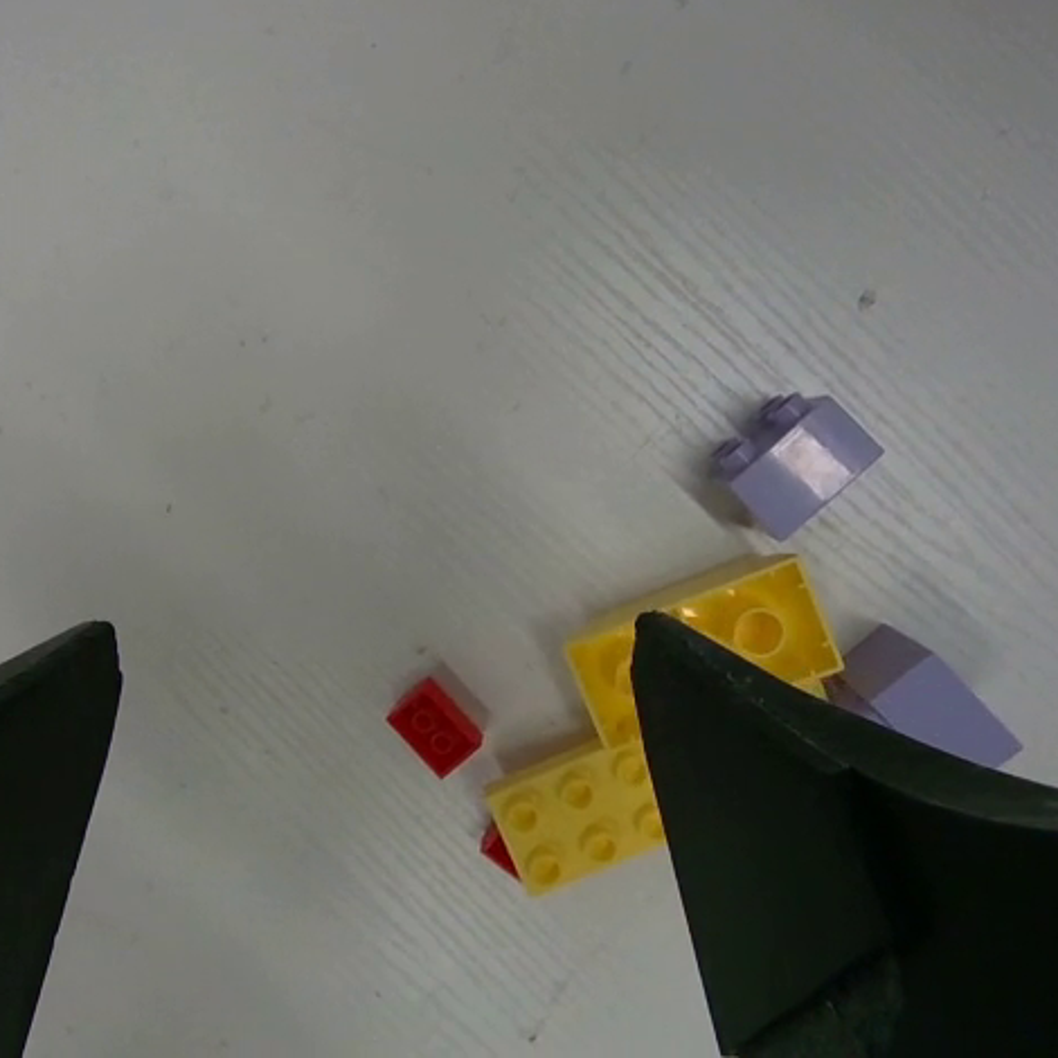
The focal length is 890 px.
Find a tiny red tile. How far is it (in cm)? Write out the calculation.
Location: (442, 737)
Opposite edges: (407, 696), (464, 760)
Apparent span = sqrt((464 - 407)**2 + (760 - 696)**2) = 86 px
True span ~ 2.4 cm
Depth = focal length * true span / apparent span = 890 * 2.4 / 86 = 24.8 cm
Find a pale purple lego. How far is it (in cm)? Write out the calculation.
Location: (802, 449)
Opposite edges: (742, 503), (844, 411)
Apparent span = sqrt((844 - 742)**2 + (503 - 411)**2) = 137 px
True span ~ 3.1 cm
Depth = focal length * true span / apparent span = 890 * 3.1 / 137 = 20.1 cm
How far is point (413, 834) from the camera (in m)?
0.266
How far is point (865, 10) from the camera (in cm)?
22.4
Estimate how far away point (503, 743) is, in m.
0.258
